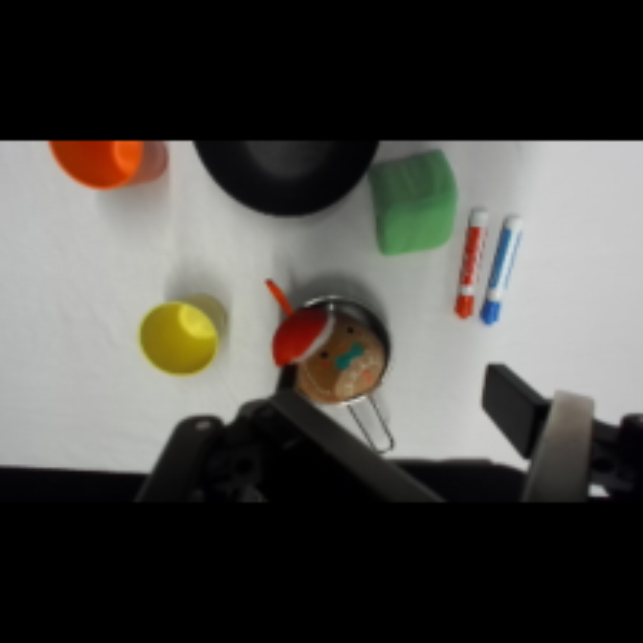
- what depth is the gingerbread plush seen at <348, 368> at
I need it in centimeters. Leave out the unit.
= 37.1
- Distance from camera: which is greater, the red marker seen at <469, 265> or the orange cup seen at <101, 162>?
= red marker
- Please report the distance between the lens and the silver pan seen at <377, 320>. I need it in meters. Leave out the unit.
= 0.380
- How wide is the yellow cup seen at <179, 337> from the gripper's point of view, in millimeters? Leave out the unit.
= 92
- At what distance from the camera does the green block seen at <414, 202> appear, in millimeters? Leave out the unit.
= 348
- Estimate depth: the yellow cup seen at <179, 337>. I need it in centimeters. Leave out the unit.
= 41.8
